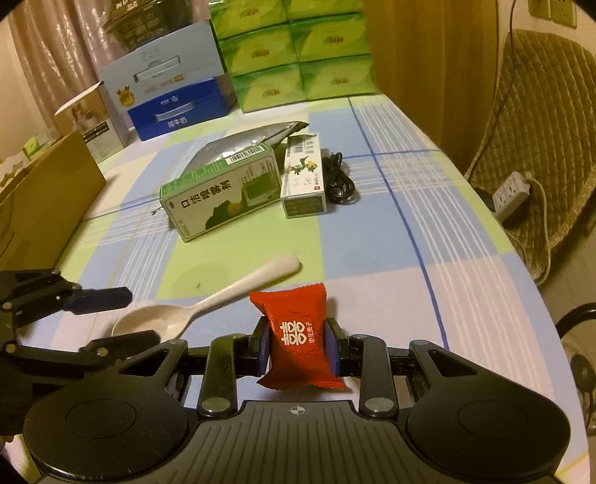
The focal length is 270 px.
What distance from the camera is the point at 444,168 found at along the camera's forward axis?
269 mm

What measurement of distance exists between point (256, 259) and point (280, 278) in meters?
0.031

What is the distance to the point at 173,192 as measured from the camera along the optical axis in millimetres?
227

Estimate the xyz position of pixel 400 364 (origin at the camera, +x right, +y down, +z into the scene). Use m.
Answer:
(0.034, 0.035, 0.081)

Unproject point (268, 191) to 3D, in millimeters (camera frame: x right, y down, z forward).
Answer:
(-28, -63, 265)

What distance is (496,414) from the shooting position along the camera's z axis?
44 millimetres

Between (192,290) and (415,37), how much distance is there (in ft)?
2.502

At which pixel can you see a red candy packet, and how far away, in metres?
(298, 328), 0.128 metres

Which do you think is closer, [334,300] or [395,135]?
[334,300]

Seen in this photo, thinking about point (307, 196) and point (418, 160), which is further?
point (418, 160)

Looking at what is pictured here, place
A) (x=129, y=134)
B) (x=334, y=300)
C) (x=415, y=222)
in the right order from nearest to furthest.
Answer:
(x=334, y=300) → (x=415, y=222) → (x=129, y=134)

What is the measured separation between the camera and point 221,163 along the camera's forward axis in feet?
0.803

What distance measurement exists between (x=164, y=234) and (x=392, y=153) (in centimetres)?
27.5

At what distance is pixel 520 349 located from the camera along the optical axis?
12.9cm

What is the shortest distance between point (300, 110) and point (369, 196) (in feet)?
0.915

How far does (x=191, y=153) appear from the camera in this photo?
40.9 centimetres

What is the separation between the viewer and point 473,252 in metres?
0.190

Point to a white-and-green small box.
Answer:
(304, 179)

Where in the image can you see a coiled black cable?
[339,179]

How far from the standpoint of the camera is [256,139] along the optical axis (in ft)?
0.912

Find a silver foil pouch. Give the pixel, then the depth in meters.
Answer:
(246,142), 0.278 meters
